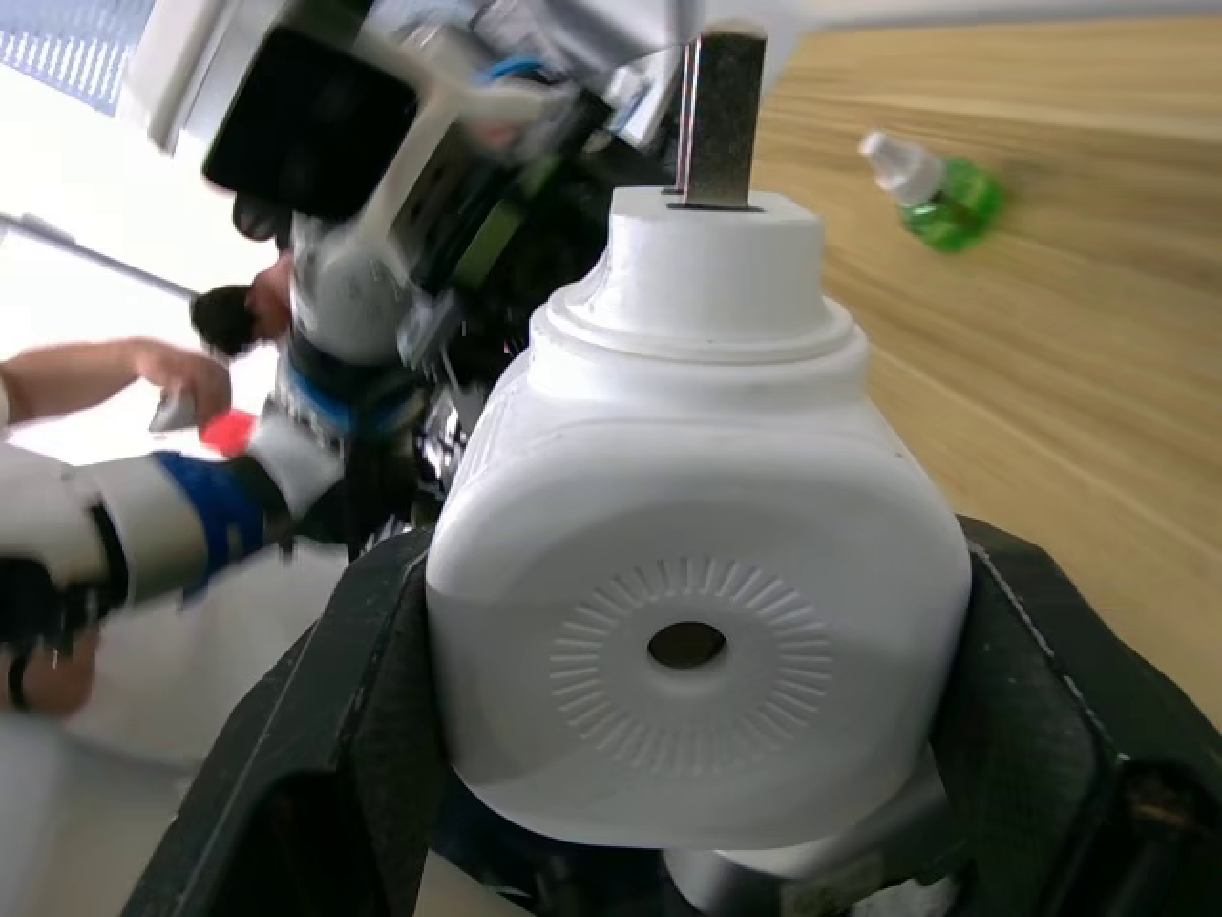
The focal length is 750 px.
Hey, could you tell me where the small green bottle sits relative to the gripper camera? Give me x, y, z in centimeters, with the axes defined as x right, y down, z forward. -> 17.5, -13.4, 38.7
